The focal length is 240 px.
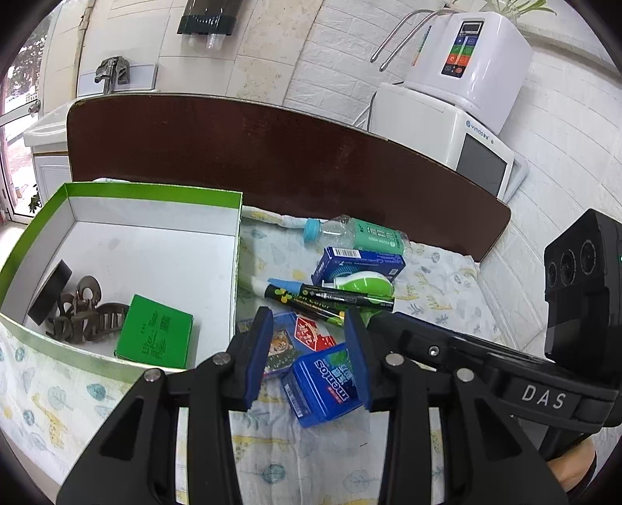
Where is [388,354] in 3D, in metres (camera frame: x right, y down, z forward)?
(0.027, 0.036, 0.078)

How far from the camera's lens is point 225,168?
0.921 ft

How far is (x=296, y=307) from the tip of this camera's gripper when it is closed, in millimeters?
97

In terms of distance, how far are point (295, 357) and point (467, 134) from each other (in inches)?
17.30

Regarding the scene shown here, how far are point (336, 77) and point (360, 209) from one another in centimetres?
57.6

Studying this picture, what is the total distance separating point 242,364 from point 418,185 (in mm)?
338

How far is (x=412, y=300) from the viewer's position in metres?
0.32

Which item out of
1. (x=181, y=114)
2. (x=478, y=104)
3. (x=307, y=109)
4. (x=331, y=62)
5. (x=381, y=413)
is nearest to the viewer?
(x=381, y=413)

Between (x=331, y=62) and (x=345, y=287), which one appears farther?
(x=331, y=62)

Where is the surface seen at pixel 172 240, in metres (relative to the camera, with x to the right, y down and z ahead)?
(-0.175, -0.018, 0.263)

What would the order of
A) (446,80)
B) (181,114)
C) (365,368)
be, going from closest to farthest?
(365,368) < (181,114) < (446,80)

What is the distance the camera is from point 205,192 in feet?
0.81

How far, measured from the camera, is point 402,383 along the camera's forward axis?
0.06m

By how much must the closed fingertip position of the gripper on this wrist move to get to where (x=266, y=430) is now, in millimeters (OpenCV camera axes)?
(-37, 108, 21)

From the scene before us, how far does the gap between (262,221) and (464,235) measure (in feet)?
1.22

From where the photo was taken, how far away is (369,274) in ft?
0.80

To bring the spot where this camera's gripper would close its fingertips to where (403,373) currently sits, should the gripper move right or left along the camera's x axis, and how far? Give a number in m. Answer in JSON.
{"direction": "right", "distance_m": 0.030}

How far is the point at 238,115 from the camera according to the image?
0.778 ft

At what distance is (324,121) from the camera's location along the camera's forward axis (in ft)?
0.83

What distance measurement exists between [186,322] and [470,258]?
1.621ft

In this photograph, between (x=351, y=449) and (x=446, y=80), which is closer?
(x=351, y=449)

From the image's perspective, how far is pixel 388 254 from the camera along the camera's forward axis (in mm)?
286

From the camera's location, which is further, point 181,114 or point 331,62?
point 331,62

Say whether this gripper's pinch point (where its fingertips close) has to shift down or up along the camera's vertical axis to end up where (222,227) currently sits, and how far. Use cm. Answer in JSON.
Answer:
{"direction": "up", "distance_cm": 6.8}

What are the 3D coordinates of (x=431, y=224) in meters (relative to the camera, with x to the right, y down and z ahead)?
(0.205, -0.051, 0.372)

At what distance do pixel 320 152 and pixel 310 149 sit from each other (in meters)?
0.01

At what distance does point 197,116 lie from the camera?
8.96 inches
